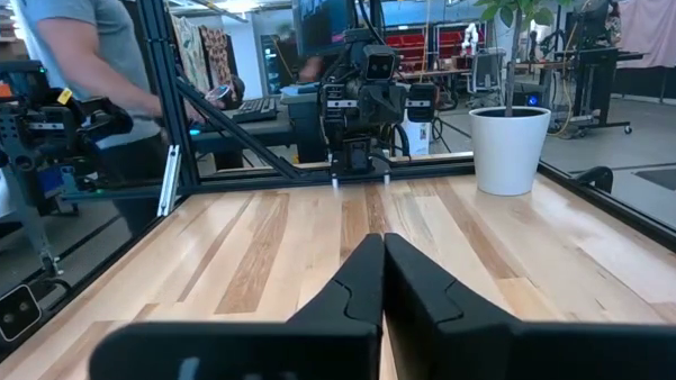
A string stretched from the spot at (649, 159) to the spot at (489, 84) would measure 2.21 m.
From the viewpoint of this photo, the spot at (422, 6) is 4.98 m away.
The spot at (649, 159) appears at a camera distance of 3.32 m.
